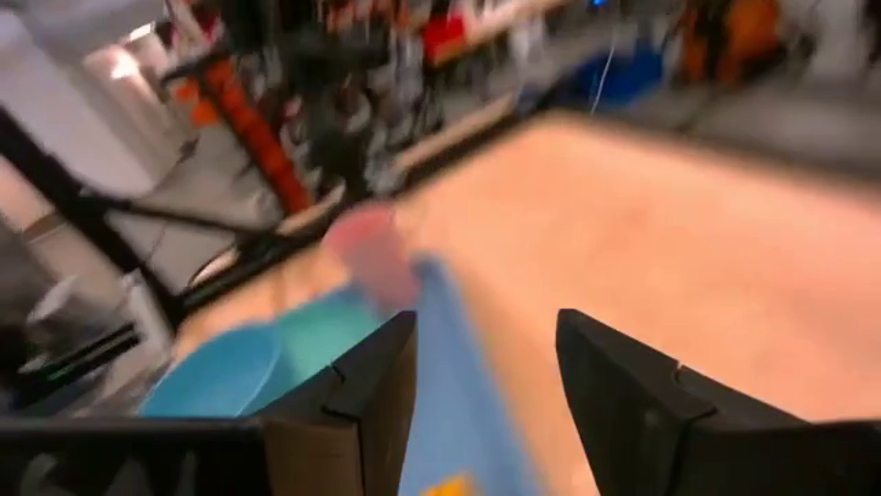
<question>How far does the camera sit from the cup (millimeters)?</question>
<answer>466</answer>
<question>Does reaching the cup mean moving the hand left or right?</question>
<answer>left</answer>
